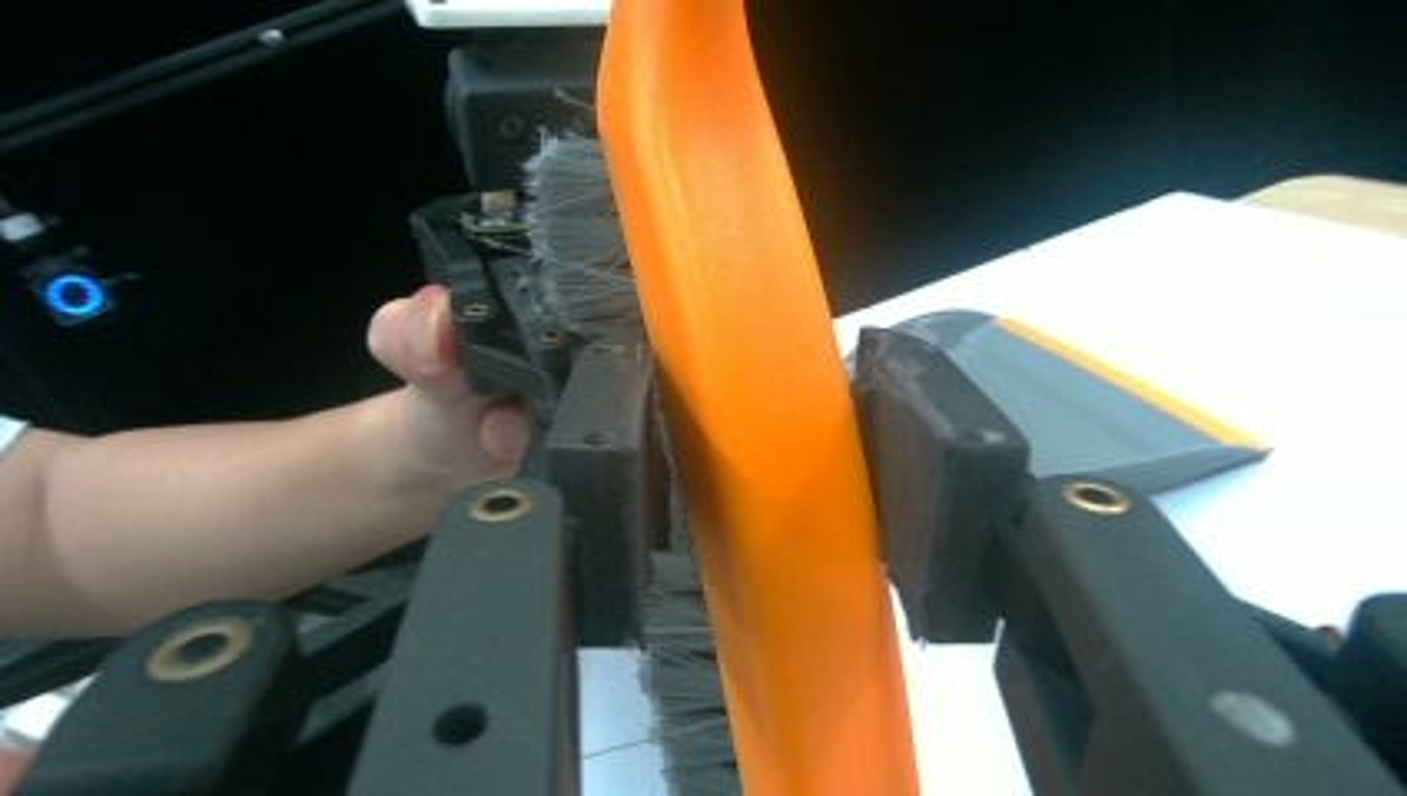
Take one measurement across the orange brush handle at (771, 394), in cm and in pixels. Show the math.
Physical size ~ 2.3 cm
Opposite edges: (667, 417), (845, 378)
Size in the image = sqrt((845 - 667)**2 + (417 - 378)**2) = 182 px
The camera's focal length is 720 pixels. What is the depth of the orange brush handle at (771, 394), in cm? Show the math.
Distance = focal length * physical size / size in the image = 720 * 2.3 / 182 = 9.1 cm
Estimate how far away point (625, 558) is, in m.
0.073
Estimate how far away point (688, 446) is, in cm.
9.2
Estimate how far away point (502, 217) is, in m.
0.195
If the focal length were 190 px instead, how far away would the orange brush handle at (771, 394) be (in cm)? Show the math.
Distance = focal length * physical size / size in the image = 190 * 2.3 / 182 = 2.4 cm
